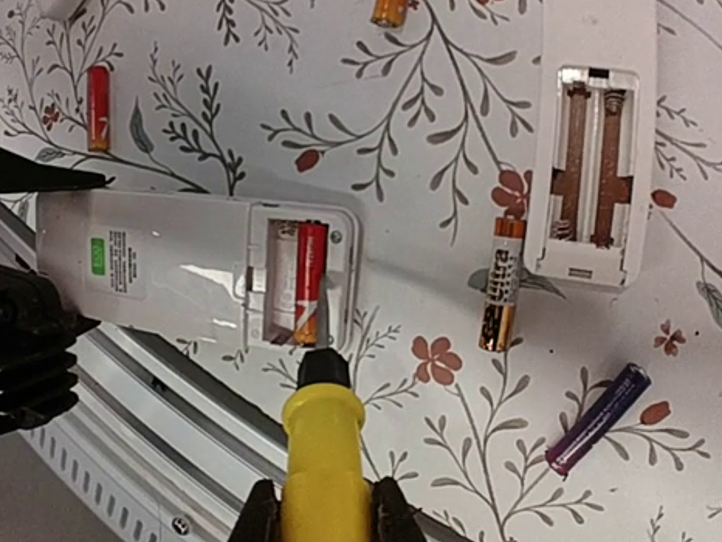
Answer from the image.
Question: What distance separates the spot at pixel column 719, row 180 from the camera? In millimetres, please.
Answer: 140 mm.

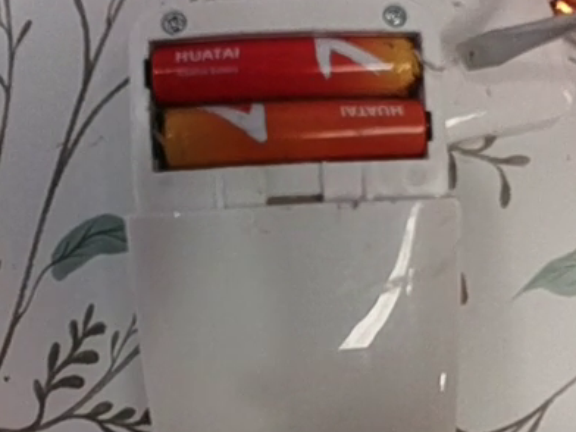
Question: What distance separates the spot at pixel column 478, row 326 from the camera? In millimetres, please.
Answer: 101 mm.

